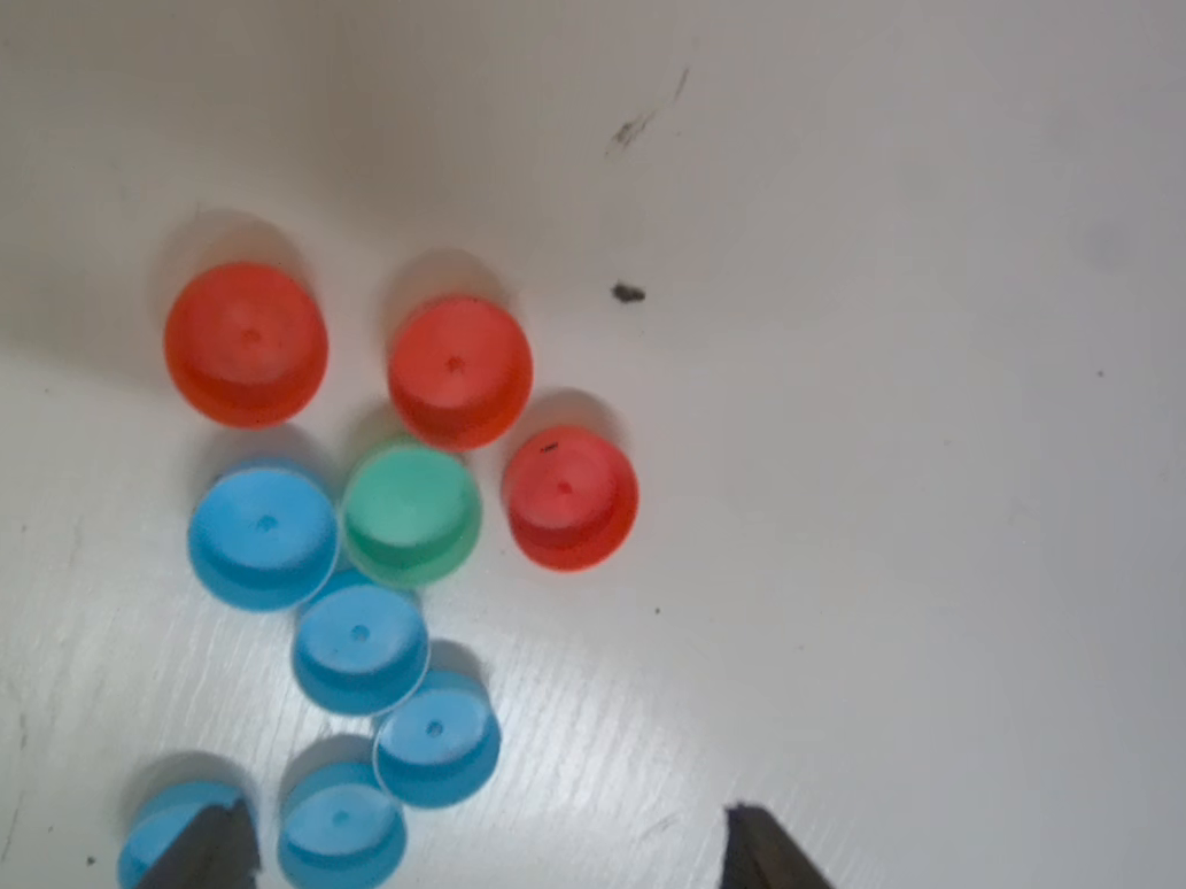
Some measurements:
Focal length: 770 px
Edge to edge, the small red cap seen at <248, 339> spans 1.0 inches.
The picture puts the small red cap seen at <248, 339> at a depth of 5.2 inches.
